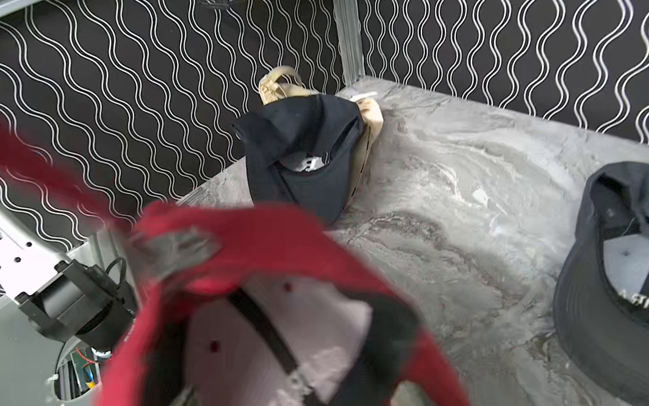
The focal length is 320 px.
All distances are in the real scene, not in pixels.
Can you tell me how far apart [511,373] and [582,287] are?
0.360ft

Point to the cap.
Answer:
[294, 259]

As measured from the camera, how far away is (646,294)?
0.357 metres

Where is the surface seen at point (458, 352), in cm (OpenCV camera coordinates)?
(14.9, 15.7, 35.8)

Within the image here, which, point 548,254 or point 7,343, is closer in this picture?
point 548,254

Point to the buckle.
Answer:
(177, 245)

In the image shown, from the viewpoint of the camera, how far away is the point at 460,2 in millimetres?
646

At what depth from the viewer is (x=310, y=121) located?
1.789 ft

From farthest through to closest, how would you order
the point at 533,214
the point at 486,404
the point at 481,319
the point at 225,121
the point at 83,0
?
the point at 225,121 > the point at 83,0 > the point at 533,214 > the point at 481,319 > the point at 486,404

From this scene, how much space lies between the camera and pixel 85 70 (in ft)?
1.808

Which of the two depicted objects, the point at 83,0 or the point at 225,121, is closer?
the point at 83,0

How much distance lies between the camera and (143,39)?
595mm

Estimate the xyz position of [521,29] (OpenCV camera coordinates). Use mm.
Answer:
(335, -274, 588)

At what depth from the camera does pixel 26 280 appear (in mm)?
330

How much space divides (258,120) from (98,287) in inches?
12.76

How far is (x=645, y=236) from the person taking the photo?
0.391m

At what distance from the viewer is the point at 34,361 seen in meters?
0.455

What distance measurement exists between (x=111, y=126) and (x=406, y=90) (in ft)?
2.136

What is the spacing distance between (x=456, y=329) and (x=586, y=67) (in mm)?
456
